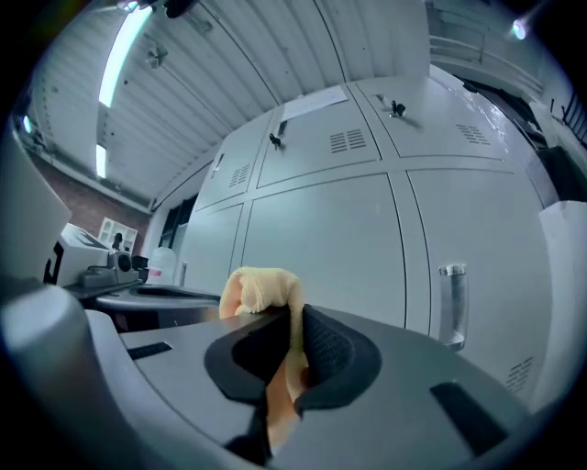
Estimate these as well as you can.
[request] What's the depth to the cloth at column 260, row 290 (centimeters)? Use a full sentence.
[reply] The cloth at column 260, row 290 appears at a camera distance of 8.8 centimeters.
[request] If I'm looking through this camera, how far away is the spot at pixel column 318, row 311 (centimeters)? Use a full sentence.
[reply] The spot at pixel column 318, row 311 lies at roughly 9.5 centimeters from the camera.
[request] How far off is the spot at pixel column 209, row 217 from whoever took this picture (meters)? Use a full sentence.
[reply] In camera coordinates, the spot at pixel column 209, row 217 has a depth of 0.359 meters.
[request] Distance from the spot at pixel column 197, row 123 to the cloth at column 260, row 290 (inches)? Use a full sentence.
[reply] The real-world distance between the cloth at column 260, row 290 and the spot at pixel column 197, row 123 is approximately 91.4 inches.
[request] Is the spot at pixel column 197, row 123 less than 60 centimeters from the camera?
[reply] no
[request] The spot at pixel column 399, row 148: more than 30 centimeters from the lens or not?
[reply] no
